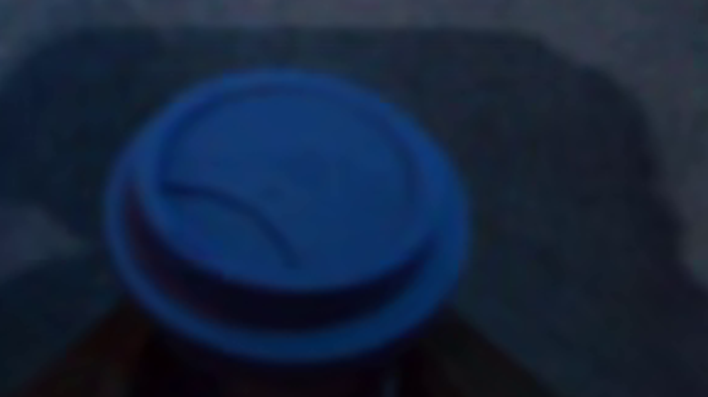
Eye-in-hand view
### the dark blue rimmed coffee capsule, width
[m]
From the image, the width of the dark blue rimmed coffee capsule is estimated at 0.034 meters.

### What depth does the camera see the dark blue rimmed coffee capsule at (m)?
The z-distance from the camera to the dark blue rimmed coffee capsule is 0.099 meters.

